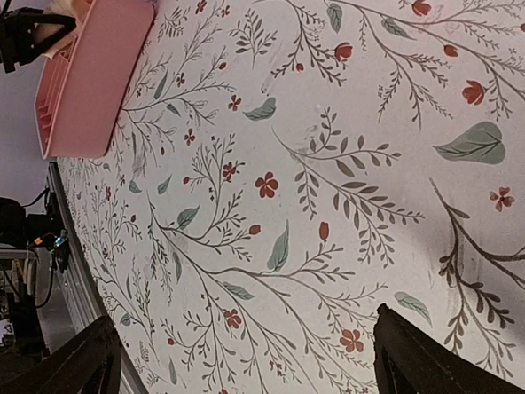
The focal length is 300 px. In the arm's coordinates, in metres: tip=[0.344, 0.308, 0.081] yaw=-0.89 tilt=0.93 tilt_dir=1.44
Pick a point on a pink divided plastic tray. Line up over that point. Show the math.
Pink divided plastic tray: at (82, 87)
Going straight down, the gripper lands at: (340, 294)
Error right in the picture: about -0.257 m
Error up in the picture: about 0.199 m
Picture right, in the arm's axes = (cos(yaw), sin(yaw)) = (cos(-0.89), sin(-0.89)) = (0.629, -0.777)
Picture up, in the arm's axes = (-sin(yaw), cos(yaw)) = (0.777, 0.629)
Move = error right * picture right + error up * picture up = -0.257 * (0.629, -0.777) + 0.199 * (0.777, 0.629) = (-0.007, 0.325) m
Target = tip + move = (0.344, 0.308) + (-0.007, 0.325) = (0.337, 0.633) m
Length of the move = sqrt((-0.007)^2 + 0.325^2) = 0.325 m
Lined up already (within 0.02 m)? 0.325 >= 0.02, so no
